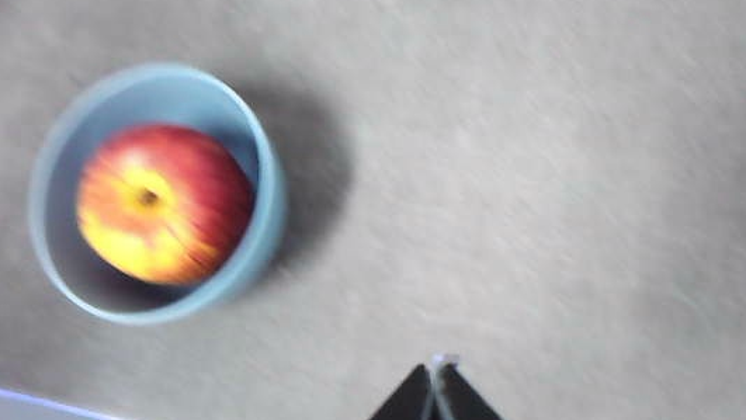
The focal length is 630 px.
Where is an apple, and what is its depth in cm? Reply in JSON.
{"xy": [165, 197], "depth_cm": 29.1}
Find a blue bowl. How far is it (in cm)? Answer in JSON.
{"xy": [155, 92], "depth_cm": 32.1}
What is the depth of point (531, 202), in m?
0.317
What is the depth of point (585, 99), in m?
0.322
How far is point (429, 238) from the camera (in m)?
0.324
